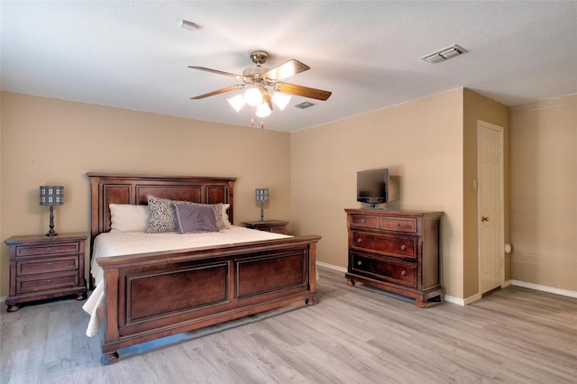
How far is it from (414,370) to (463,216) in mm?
1967

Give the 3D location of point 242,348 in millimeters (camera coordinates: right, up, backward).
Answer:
(-375, -1262, -2547)

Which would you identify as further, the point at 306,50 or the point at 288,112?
the point at 288,112

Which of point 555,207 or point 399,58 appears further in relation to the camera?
point 555,207

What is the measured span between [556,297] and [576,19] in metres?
3.20

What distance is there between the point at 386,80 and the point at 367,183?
147cm

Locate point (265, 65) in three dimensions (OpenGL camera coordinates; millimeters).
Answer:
(-211, 1164, -2900)

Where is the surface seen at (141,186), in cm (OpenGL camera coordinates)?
(-206, 8, -444)

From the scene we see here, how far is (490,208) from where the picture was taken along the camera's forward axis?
4012 mm

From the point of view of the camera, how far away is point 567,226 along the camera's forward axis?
3.84 meters

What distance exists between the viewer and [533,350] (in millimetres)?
2500

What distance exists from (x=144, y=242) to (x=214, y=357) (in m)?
1.48

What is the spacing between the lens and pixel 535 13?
6.73 ft

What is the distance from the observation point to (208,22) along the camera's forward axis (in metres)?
2.19

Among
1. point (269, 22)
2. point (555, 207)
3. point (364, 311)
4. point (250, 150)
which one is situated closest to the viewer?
point (269, 22)

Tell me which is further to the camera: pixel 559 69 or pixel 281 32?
pixel 559 69

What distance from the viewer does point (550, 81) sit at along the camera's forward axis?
131 inches

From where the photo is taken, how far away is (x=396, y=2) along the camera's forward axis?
1948 millimetres

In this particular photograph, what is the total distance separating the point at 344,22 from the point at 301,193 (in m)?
3.94

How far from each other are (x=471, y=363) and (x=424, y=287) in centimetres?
118

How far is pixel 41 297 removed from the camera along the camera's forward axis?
136 inches

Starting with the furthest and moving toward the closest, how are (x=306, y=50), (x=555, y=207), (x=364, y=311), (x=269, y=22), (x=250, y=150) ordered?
(x=250, y=150) → (x=555, y=207) → (x=364, y=311) → (x=306, y=50) → (x=269, y=22)

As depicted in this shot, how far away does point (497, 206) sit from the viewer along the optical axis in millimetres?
4129
